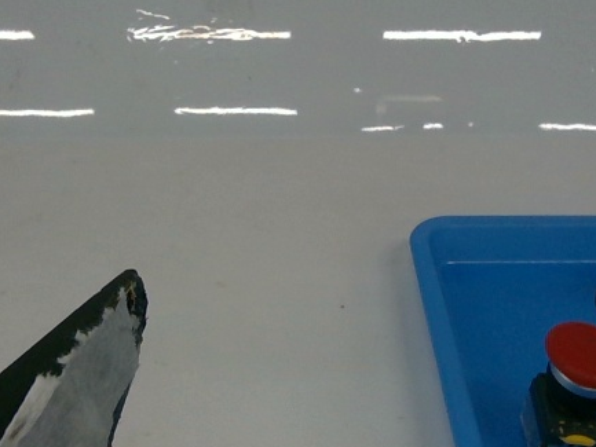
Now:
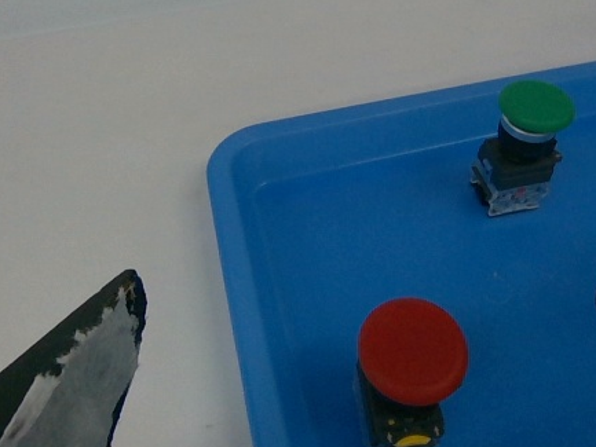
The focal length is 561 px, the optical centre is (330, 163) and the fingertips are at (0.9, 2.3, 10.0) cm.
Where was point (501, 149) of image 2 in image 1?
out of view
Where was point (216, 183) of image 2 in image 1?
[420, 248]
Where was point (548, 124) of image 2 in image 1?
out of view
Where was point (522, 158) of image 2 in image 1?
out of view
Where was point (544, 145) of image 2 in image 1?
out of view
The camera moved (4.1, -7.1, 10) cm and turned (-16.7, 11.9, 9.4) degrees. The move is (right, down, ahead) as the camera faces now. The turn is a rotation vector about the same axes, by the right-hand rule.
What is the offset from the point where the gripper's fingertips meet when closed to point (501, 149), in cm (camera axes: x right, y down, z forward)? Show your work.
In image 1: out of view, so can't triangulate
Depth ≈ 29.9 cm
Right of the camera = (x - centre x) × depth / focal length = (501 - 330) × 29.9 / 561 = 9.1 cm
Down from the camera = (y - centre y) × depth / focal length = (149 - 163) × 29.9 / 561 = -0.7 cm
From the fingertips = (right, down, depth) - fingertips = (9.1, -0.7, 29.9) - (0.9, 2.3, 10.0) = (8.2, -3.0, 19.9) cm
Between the fingers? no
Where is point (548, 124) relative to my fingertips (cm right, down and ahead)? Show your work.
In image 1: out of view, so can't triangulate
Depth ≈ 27.3 cm
Right of the camera = (x - centre x) × depth / focal length = (548 - 330) × 27.3 / 561 = 10.6 cm
Down from the camera = (y - centre y) × depth / focal length = (124 - 163) × 27.3 / 561 = -1.9 cm
From the fingertips = (right, down, depth) - fingertips = (10.6, -1.9, 27.3) - (0.9, 2.3, 10.0) = (9.7, -4.2, 17.3) cm
Between the fingers? no
